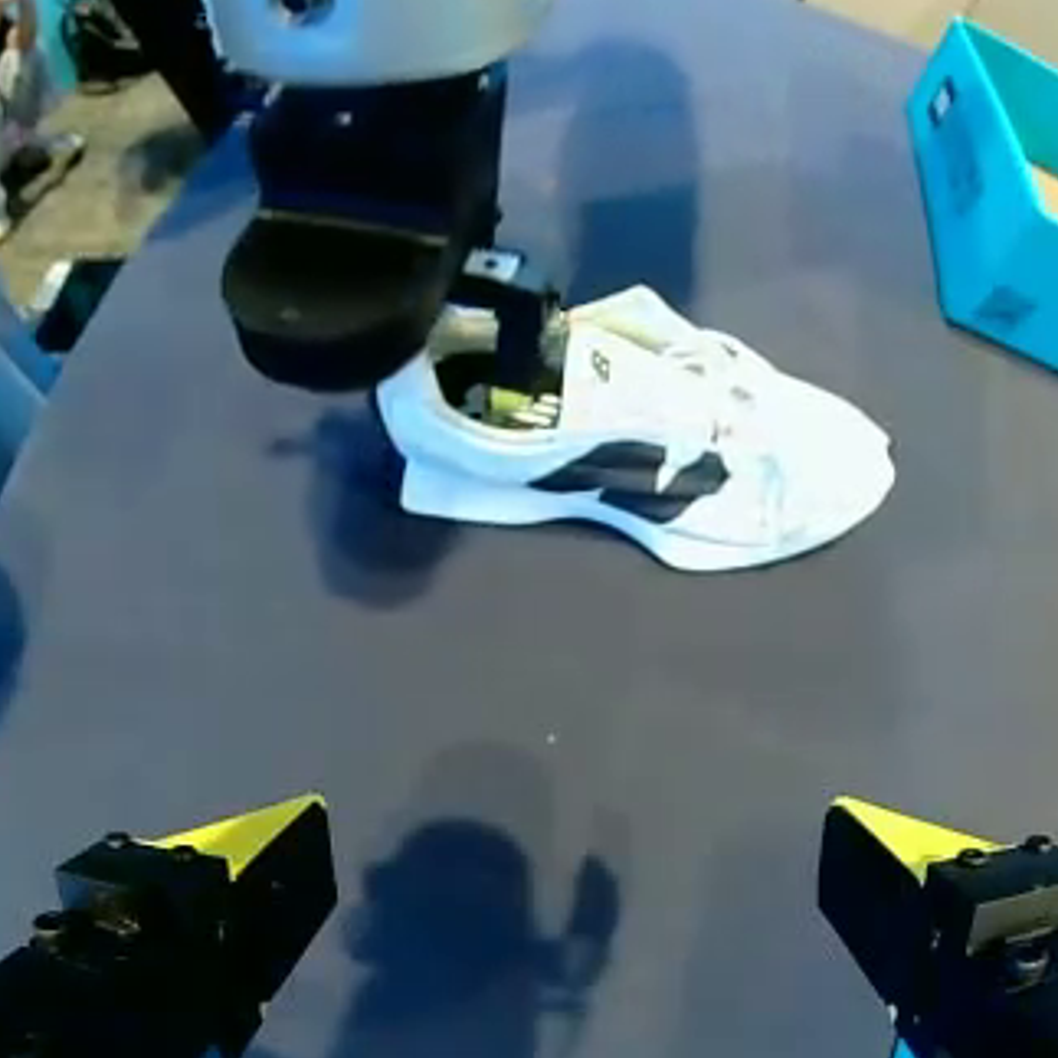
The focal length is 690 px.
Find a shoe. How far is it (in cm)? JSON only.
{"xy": [669, 453], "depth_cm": 32.6}
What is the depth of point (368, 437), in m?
0.394
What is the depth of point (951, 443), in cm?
44.6
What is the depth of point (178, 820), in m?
0.310
